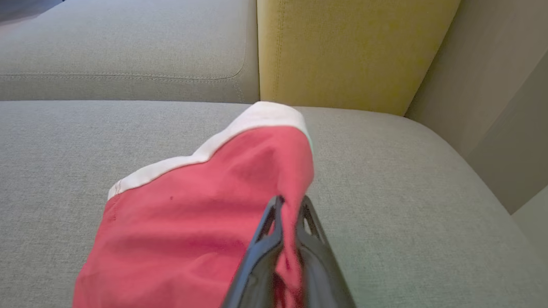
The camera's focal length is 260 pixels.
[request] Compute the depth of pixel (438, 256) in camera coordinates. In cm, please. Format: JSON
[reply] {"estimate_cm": 21.4}
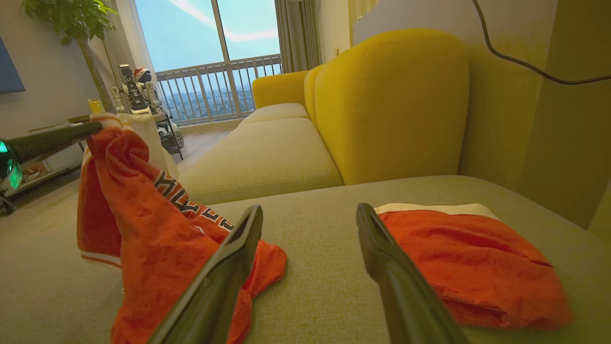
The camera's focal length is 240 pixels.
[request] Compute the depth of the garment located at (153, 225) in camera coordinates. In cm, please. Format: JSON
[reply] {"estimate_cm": 23.1}
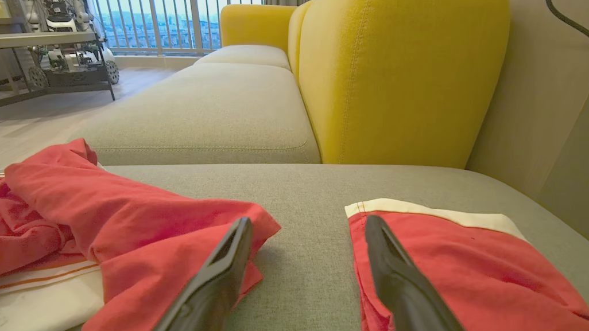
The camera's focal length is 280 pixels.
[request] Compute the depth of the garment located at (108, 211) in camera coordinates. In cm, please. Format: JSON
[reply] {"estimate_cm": 18.0}
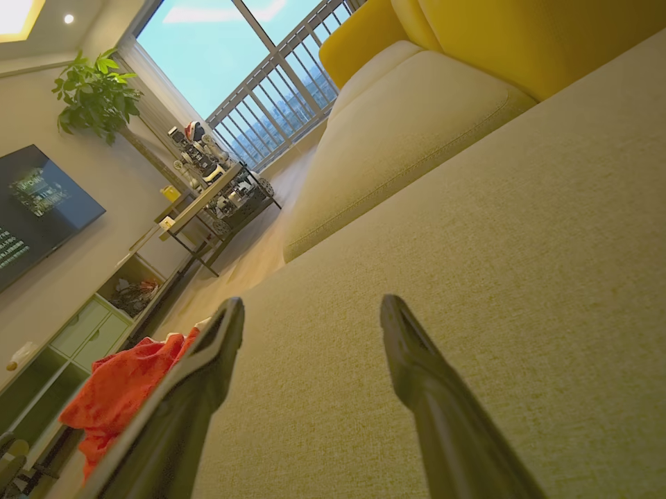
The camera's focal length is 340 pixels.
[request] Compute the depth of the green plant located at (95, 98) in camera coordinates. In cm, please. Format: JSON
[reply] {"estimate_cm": 302.7}
